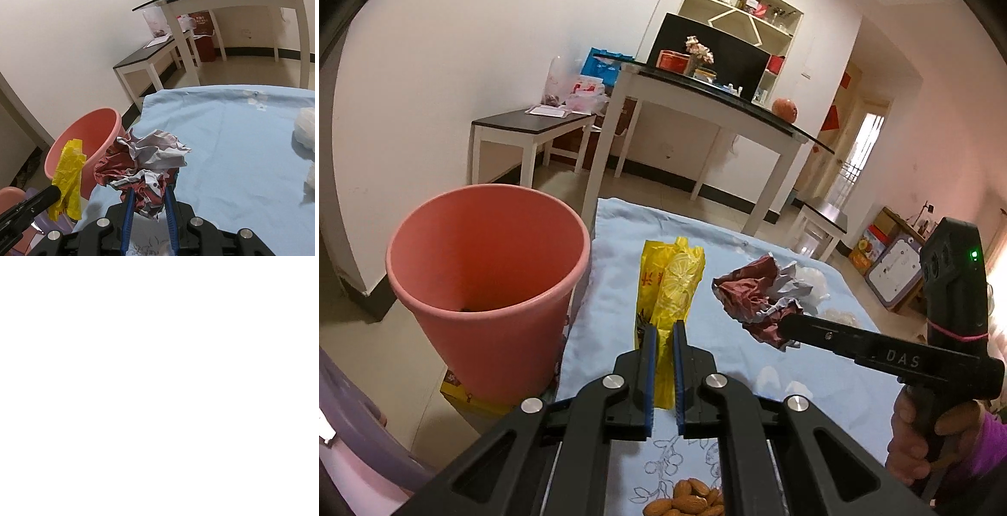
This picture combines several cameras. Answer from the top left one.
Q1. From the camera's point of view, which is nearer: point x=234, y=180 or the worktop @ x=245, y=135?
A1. Point x=234, y=180 is nearer the lens.

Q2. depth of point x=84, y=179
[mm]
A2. I'd estimate 269mm.

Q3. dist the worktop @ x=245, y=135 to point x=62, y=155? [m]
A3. Approximately 0.247m.

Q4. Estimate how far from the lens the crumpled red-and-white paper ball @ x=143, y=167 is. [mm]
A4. The depth is 126mm.

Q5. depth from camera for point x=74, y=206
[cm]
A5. 15.4cm, roughly.

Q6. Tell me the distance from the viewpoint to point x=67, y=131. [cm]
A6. Depth: 41.6cm.

